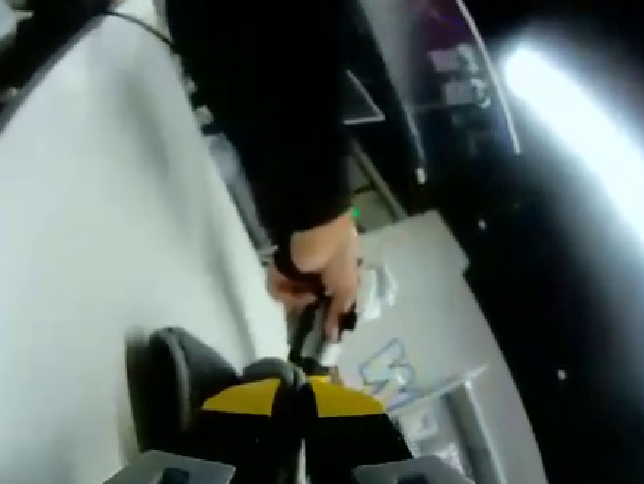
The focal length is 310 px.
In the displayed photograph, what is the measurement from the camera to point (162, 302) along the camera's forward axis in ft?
0.537

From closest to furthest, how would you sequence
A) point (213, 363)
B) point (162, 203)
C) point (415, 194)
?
point (213, 363) → point (162, 203) → point (415, 194)

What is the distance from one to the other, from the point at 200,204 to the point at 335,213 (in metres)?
0.183

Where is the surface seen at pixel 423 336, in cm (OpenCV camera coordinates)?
(107.3, 96.9, 300.5)

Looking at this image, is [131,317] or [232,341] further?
[232,341]

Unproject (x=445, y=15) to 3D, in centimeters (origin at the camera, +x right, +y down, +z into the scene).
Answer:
(36.4, -62.0, 63.7)

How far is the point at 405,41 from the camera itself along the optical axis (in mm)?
645

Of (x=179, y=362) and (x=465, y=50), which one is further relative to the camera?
(x=465, y=50)

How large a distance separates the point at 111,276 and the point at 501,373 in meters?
3.604

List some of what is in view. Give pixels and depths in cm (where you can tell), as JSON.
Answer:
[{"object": "table", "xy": [63, 255], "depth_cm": 8.4}, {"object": "dark sleeve", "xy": [251, 66]}]

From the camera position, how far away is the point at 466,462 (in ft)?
7.248

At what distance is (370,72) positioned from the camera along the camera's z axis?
682mm

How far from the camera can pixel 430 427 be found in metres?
2.123

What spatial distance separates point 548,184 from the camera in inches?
83.93

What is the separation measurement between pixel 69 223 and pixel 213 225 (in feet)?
1.064

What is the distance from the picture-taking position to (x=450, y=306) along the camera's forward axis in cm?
311.1

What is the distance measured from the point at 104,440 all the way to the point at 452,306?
3.452 metres

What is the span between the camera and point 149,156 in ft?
0.710
